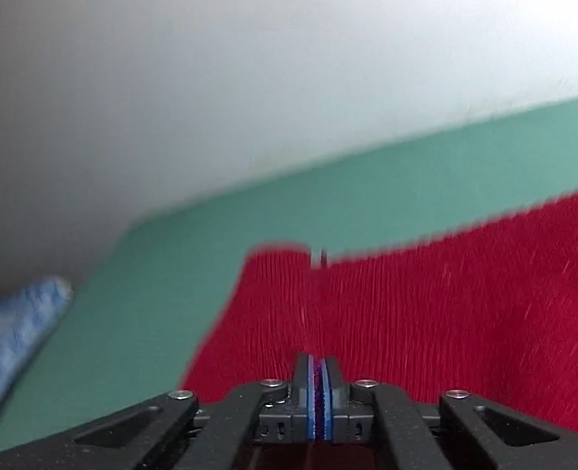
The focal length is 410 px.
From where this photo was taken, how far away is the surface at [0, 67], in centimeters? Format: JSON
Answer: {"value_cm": 41.5}
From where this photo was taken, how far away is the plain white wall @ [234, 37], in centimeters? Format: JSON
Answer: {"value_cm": 34.3}
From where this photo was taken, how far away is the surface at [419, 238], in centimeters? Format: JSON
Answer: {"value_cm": 22.6}
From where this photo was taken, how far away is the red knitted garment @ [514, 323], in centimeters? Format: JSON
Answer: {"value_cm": 14.0}
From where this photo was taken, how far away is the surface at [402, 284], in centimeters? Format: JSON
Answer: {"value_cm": 19.0}
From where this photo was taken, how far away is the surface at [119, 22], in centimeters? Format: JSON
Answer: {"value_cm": 35.4}
